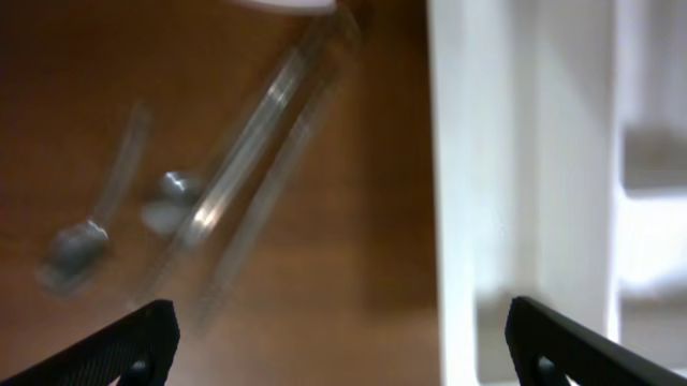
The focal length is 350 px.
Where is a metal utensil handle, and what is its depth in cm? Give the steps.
Location: (136, 133)
Opposite edges: (100, 228), (145, 109)
Size in the image = √((145 − 100)² + (228 − 109)²) = 127 px
Actual size ≈ 8.4 cm
Distance = focal length × actual size / size in the image = 350 × 8.4 / 127 = 23.1 cm
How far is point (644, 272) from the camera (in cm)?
23.1
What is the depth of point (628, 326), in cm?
23.6
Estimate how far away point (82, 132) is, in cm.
22.1
